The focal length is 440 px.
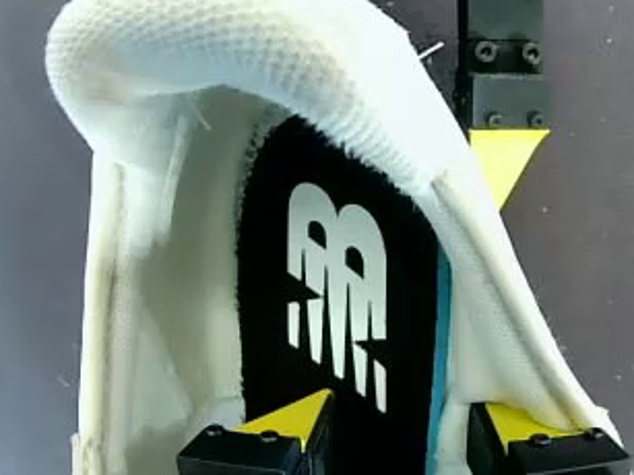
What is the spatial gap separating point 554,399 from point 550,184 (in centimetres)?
8.5

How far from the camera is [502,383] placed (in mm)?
90

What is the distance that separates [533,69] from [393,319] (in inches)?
2.93

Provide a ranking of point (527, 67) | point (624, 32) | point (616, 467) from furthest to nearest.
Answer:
point (624, 32) → point (527, 67) → point (616, 467)

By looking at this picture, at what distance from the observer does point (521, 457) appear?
0.071 meters

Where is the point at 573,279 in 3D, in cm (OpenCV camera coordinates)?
(9.2, 1.6, 13.7)

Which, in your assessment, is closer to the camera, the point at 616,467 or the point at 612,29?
the point at 616,467

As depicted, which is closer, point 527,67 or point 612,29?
point 527,67

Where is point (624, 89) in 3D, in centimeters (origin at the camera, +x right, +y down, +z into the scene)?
(11.6, -5.9, 13.0)

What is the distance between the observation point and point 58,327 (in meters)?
0.178

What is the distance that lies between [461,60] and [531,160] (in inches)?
2.40

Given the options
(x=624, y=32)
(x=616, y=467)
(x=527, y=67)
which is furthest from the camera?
(x=624, y=32)

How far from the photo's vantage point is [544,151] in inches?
5.42

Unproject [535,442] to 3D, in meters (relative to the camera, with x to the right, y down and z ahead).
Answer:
(0.043, 0.043, 0.074)

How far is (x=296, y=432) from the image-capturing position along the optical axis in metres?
0.094

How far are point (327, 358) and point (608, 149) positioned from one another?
4.92 inches

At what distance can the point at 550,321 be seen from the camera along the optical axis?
139 mm

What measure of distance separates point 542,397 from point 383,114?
2.76 inches

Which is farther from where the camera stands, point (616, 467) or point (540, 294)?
point (540, 294)

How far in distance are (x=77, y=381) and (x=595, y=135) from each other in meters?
0.247

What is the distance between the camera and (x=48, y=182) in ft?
0.579

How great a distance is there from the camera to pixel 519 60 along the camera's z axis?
0.295ft

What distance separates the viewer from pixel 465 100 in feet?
0.317
